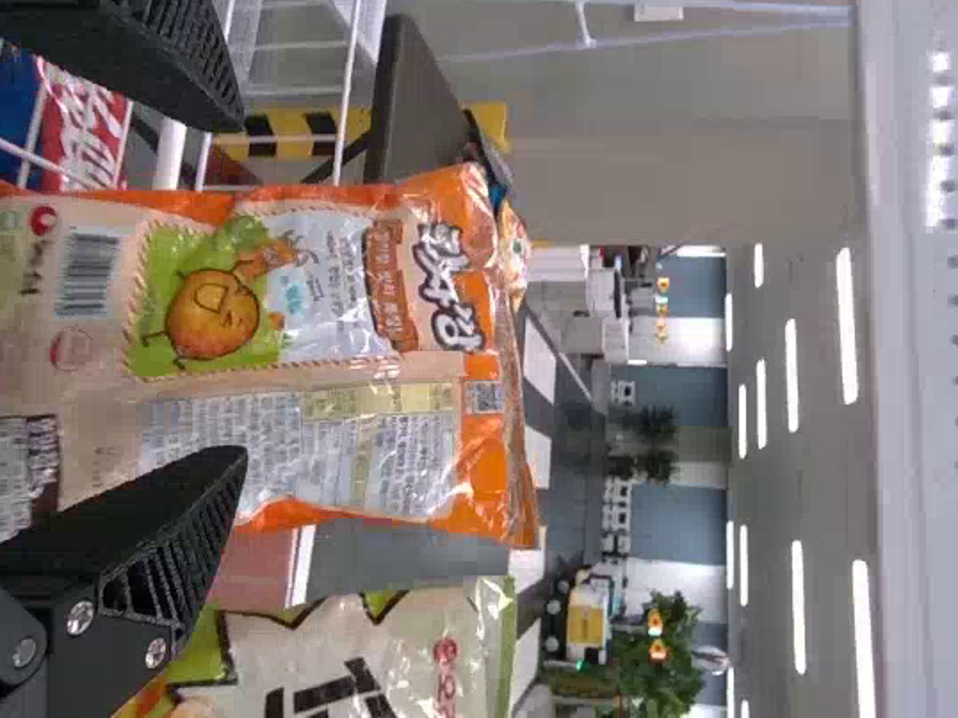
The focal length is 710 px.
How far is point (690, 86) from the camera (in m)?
1.66
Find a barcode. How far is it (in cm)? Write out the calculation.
Pixel: (88, 250)
Opposite edges: (82, 316), (94, 231)
Apparent span = √((94 − 82)² + (316 − 231)²) = 86 px
Real span ≈ 3.2 cm
Distance = focal length × real span / apparent span = 710 × 3.2 / 86 = 26.4 cm
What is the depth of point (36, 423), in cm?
23.6
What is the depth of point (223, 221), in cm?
27.2
